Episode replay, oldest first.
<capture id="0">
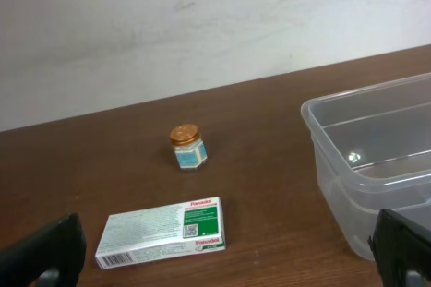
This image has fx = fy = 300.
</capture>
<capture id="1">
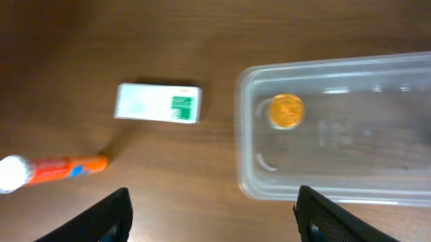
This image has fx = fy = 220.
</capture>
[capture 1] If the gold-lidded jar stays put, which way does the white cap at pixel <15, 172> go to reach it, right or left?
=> Right
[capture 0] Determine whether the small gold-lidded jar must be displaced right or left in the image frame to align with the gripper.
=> Right
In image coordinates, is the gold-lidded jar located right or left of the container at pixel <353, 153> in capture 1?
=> Left
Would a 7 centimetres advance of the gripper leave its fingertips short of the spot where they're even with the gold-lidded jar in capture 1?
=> Yes
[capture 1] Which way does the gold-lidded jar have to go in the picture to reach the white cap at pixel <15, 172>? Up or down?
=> Down
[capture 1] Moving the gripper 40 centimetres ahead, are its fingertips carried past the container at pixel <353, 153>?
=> Yes
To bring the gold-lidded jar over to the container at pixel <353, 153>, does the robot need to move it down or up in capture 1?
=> Down
